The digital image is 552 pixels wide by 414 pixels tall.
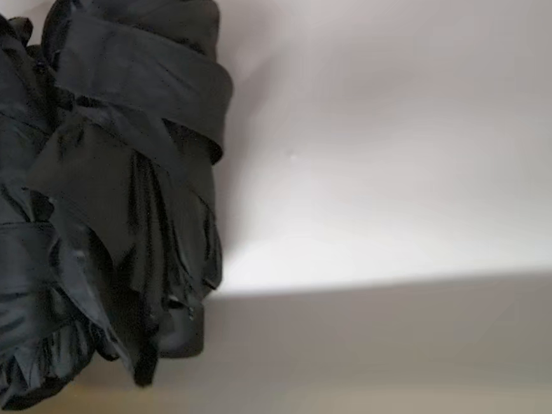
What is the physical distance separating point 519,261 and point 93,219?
177 millimetres

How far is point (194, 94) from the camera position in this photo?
0.178 meters

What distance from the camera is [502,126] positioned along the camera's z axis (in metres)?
0.204

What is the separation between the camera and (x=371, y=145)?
0.215 metres

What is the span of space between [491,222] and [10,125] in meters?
0.224

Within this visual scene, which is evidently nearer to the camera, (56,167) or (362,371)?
(56,167)

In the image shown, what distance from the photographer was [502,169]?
20.2cm

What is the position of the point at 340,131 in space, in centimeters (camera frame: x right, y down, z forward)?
(3.1, -3.5, 21.9)

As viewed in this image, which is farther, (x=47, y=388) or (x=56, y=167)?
(x=47, y=388)

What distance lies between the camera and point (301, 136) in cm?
22.4

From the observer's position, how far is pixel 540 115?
0.660 feet

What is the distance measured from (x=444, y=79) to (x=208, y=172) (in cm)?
11.8

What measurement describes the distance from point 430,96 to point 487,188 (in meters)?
0.047

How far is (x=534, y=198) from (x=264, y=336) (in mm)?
134

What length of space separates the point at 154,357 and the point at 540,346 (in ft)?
0.527

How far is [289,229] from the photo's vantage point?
0.220m

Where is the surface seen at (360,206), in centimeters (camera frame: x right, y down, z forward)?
(3.9, 0.0, 21.3)

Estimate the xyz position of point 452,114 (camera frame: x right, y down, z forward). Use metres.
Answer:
(0.080, -0.040, 0.209)

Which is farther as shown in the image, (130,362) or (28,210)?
(28,210)

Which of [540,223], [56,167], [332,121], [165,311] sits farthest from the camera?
[332,121]

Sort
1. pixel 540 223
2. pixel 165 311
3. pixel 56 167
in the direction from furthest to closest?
pixel 540 223, pixel 165 311, pixel 56 167

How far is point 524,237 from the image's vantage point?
0.197m

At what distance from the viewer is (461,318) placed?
0.198m
